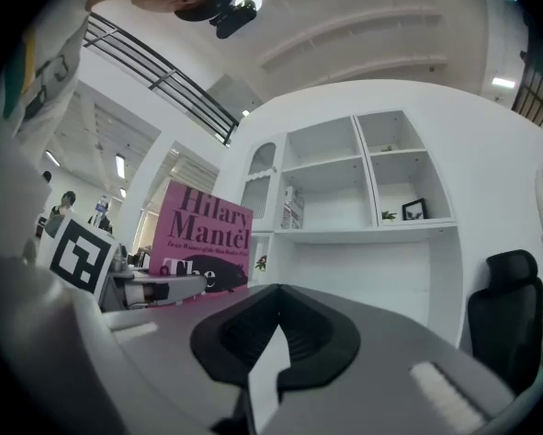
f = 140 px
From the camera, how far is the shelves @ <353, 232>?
437 millimeters
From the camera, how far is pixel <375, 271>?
520 millimeters
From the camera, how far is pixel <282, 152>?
729 millimeters
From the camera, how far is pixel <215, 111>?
2130 millimeters
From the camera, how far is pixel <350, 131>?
675 millimeters
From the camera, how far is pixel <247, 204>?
740 millimeters
